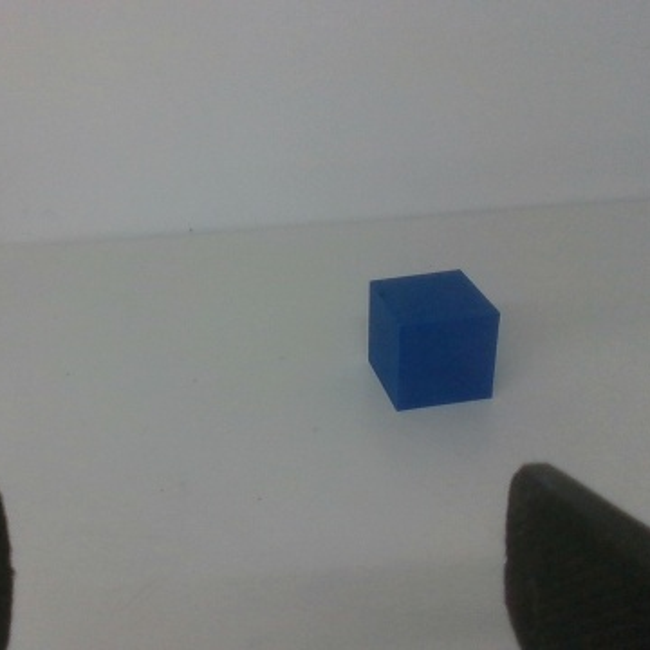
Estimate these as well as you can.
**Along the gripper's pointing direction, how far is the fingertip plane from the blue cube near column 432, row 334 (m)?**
Estimated 0.266 m.

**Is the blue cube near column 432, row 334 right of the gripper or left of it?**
Right, judging by the image.

